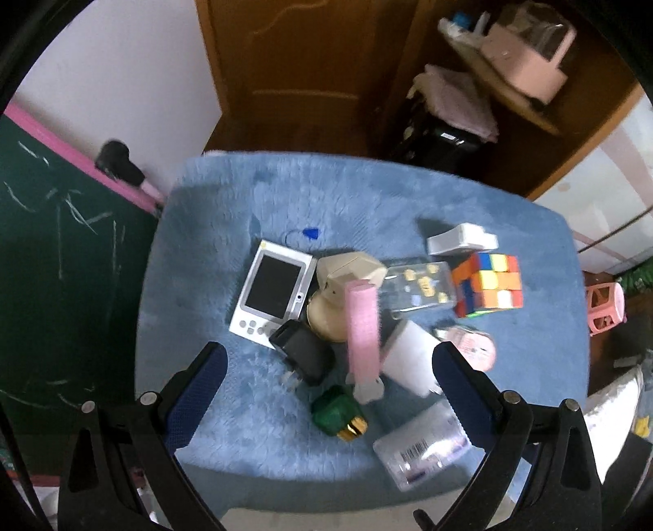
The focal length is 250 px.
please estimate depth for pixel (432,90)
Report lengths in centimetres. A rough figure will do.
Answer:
64cm
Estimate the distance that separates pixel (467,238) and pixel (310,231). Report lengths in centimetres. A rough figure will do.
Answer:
15cm
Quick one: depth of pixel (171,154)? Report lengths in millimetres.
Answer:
736mm
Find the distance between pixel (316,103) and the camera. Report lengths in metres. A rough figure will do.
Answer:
1.01m
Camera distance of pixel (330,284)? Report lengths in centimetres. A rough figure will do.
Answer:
19cm
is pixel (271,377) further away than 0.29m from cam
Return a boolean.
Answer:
false
